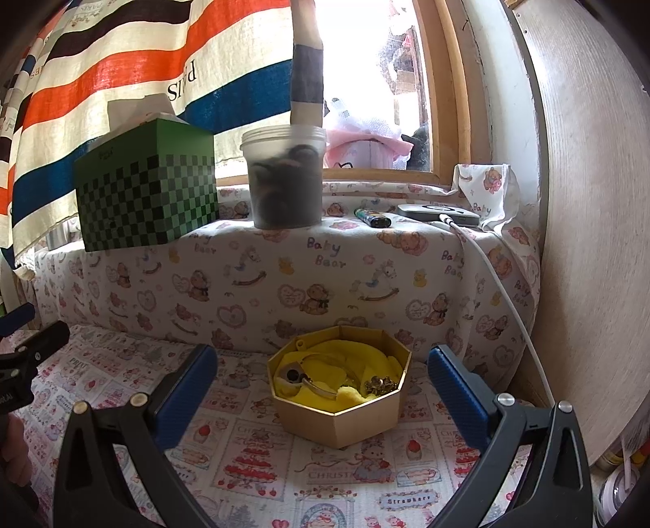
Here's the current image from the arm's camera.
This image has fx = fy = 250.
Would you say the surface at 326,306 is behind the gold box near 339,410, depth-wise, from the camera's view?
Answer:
Yes
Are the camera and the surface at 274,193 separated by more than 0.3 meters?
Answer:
No
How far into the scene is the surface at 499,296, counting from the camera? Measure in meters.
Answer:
0.230 meters.
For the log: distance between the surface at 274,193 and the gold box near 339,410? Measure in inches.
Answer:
Roughly 7.8 inches.
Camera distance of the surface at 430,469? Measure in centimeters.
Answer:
The surface at 430,469 sits about 12.9 centimeters away.
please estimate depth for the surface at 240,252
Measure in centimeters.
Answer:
Approximately 23.6 centimeters.
